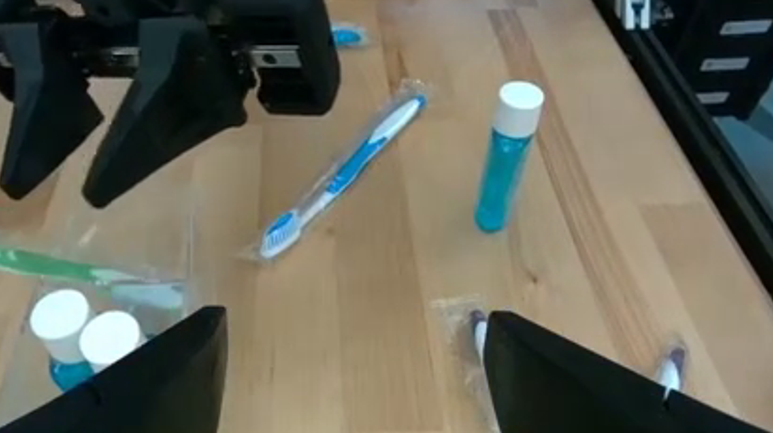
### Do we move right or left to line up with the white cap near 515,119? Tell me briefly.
In this image, the white cap near 515,119 sits on the gripper's right.

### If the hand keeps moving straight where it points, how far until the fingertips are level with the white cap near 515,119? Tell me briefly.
The approach depth from the fingertips to the white cap near 515,119 is about 0.216 meters.

